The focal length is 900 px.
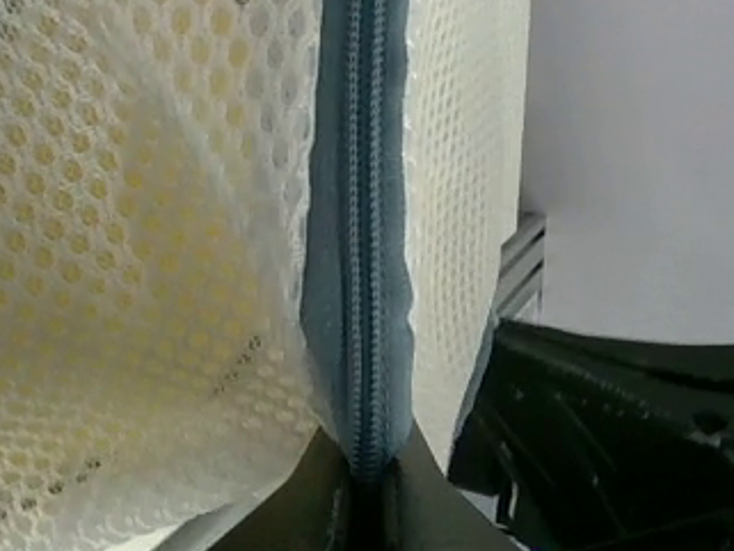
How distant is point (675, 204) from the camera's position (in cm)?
73.0

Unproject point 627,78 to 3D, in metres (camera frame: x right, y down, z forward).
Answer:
(0.206, -0.156, 0.709)

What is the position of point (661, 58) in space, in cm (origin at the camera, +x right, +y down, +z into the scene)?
(22.7, -16.8, 69.1)

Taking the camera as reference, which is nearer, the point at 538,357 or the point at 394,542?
the point at 394,542

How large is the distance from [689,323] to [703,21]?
0.252 metres

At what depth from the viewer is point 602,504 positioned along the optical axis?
0.849 ft

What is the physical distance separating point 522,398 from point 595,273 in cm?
54.4

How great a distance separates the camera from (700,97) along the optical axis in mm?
690

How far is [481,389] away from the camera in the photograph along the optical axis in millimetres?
271

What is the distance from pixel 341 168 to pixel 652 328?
2.361 ft

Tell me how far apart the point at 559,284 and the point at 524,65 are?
0.218 meters

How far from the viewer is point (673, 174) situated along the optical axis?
28.40 inches

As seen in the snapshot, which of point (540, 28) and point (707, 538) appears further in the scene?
point (540, 28)

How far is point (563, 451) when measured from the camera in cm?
26.2

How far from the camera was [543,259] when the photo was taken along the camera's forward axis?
0.801 meters

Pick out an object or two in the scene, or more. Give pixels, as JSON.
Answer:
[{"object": "blue zip", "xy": [367, 104]}]

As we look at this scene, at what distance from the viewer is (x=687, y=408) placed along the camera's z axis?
23.9cm

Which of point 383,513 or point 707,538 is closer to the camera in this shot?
point 383,513
